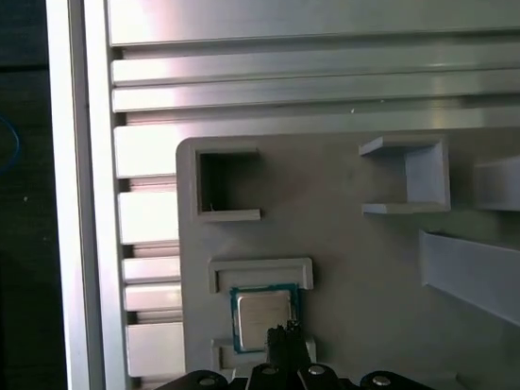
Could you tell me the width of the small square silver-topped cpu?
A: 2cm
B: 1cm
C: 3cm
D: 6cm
C
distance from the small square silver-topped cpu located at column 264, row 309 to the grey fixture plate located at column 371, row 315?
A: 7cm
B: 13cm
A
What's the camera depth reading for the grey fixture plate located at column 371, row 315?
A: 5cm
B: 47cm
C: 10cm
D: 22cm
D
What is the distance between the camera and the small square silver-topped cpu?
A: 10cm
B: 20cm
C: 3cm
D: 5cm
B
